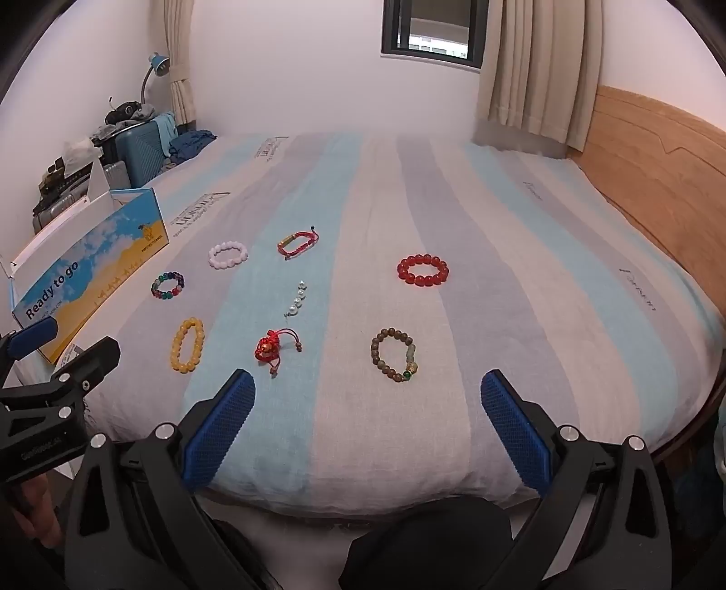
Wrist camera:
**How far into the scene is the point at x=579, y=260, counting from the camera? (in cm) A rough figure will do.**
Roughly 49 centimetres.

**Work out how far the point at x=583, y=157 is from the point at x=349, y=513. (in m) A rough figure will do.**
Roughly 1.67 metres.

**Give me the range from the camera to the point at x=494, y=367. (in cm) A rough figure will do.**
Roughly 29 centimetres.

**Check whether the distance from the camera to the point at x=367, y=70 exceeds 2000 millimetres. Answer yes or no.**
No.

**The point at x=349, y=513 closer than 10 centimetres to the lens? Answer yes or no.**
No.

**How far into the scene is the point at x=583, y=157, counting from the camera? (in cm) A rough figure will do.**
Roughly 101 centimetres.

